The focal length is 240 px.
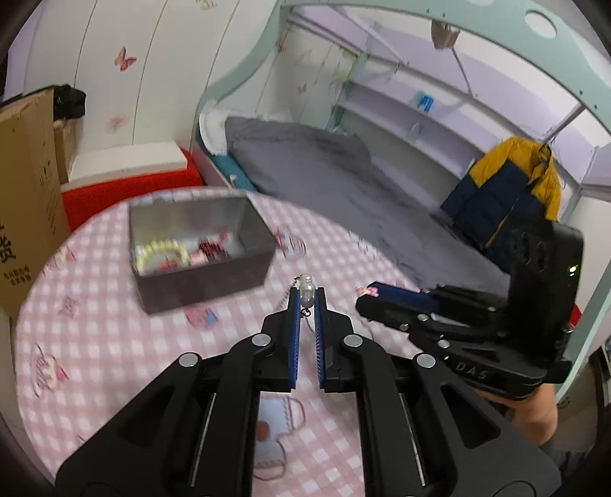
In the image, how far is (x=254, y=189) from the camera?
3.132ft

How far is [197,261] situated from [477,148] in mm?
1589

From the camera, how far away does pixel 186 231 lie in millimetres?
259

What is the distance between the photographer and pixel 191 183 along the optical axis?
1.077 m

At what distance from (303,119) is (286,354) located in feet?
6.204

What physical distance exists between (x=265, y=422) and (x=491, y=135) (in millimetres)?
1709

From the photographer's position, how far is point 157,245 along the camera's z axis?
24.1 cm

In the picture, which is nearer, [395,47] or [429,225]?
[429,225]

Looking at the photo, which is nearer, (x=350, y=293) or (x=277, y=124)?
(x=350, y=293)

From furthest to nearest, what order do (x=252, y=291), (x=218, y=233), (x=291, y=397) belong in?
(x=218, y=233)
(x=252, y=291)
(x=291, y=397)

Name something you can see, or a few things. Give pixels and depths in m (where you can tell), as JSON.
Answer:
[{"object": "bed", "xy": [343, 183], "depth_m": 1.128}, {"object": "round table", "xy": [114, 344]}, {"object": "bracelet", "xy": [162, 254]}, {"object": "metal box", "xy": [202, 252], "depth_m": 0.251}]

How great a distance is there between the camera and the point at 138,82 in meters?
0.776

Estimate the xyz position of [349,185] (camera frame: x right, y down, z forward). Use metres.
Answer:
(0.209, -0.250, 1.134)

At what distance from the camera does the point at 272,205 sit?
0.407 metres

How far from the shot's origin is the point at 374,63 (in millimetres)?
1510

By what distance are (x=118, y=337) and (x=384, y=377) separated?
0.223 m

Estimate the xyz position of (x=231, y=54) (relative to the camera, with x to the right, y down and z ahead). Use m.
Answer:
(-0.431, -1.036, 1.007)

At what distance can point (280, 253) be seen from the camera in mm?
323
